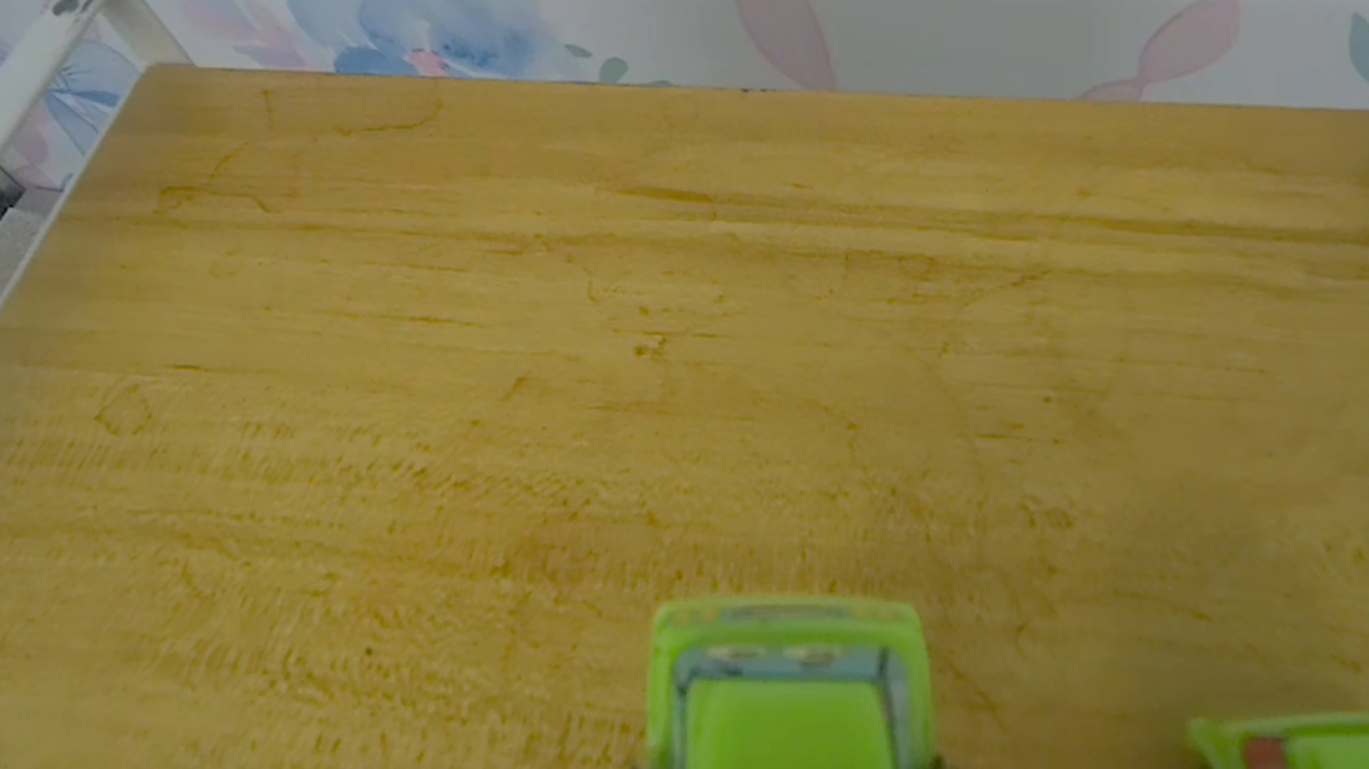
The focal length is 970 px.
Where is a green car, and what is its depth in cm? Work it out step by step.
Pixel: (791, 687)
Endpoints: (647, 738), (931, 724)
Span in the image = √((931 - 647)² + (738 - 724)²) = 284 px
Physical span ≈ 2.7 cm
Depth = focal length · physical span / span in the image = 970 · 2.7 / 284 = 9.2 cm
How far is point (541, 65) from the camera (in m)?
0.50
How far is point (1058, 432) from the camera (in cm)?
16.5
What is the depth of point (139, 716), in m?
0.15
